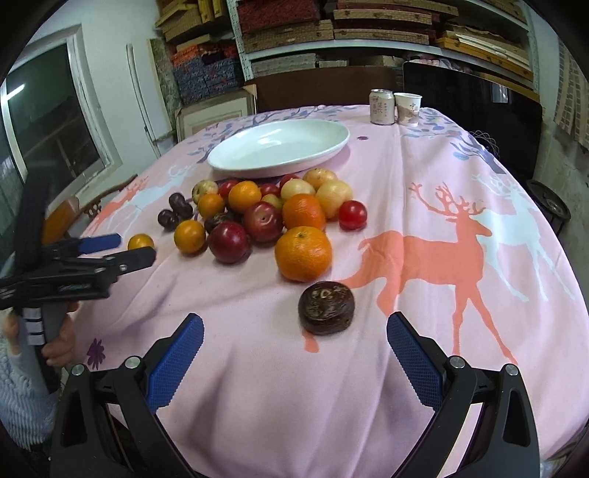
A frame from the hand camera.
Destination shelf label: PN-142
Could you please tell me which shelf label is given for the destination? PN-142
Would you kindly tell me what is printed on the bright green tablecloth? The tablecloth is actually pink rather than green, and it is printed with deer and plant designs.
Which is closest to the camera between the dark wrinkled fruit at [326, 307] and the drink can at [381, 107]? dark wrinkled fruit
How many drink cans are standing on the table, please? There is one drink can on the table.
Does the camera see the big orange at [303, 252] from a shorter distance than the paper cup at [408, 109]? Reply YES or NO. YES
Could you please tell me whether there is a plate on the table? Yes, there is a plate on the table.
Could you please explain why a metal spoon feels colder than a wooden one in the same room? Metal conducts heat away from your hand faster than wood does, so it feels colder.
